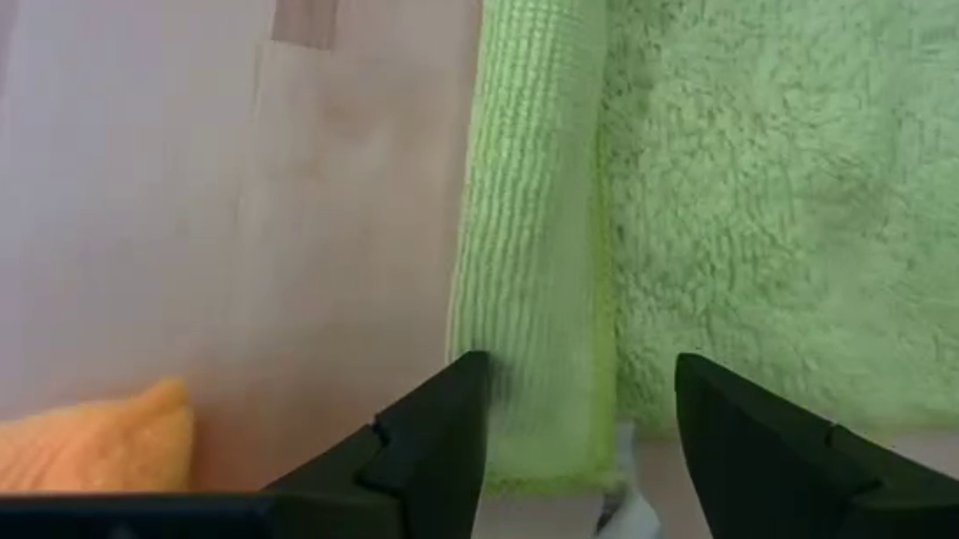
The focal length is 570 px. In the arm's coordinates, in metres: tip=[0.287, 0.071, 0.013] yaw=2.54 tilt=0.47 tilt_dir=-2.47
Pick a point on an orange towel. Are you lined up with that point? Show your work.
Orange towel: at (99, 446)
Going straight down, the gripper lands at: (578, 375)
Offset right in the picture ~ -0.079 m
Offset up in the picture ~ -0.008 m
Picture right, in the arm's axes = (cos(yaw), sin(yaw)) = (cos(2.54), sin(2.54)) = (-0.824, 0.566)
Picture up, in the arm's axes = (-sin(yaw), cos(yaw)) = (-0.566, -0.824)
Move = offset right * picture right + offset up * picture up = -0.079 * (-0.824, 0.566) + (-0.008) * (-0.566, -0.824) = (0.070, -0.038) m
Target = tip + move = (0.287, 0.071) + (0.070, -0.038) = (0.357, 0.033) m
Length of the move = sqrt(0.070**2 + (-0.038)**2) = 0.080 m
Lined up (within 0.02 m)? 0.080 >= 0.02, so no
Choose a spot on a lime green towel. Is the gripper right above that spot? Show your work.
Lime green towel: at (829, 139)
Going straight down, the gripper lands at: (578, 375)
Offset right in the picture ~ 0.061 m
Offset up in the picture ~ 0.053 m
Picture right, in the arm's axes = (cos(yaw), sin(yaw)) = (cos(2.54), sin(2.54)) = (-0.824, 0.566)
Picture up, in the arm's axes = (-sin(yaw), cos(yaw)) = (-0.566, -0.824)
Move = offset right * picture right + offset up * picture up = 0.061 * (-0.824, 0.566) + 0.053 * (-0.566, -0.824) = (-0.080, -0.009) m
Target = tip + move = (0.287, 0.071) + (-0.080, -0.009) = (0.207, 0.062) m
Length of the move = sqrt((-0.080)**2 + (-0.009)**2) = 0.081 m
Lined up (within 0.02 m)? 0.081 >= 0.02, so no
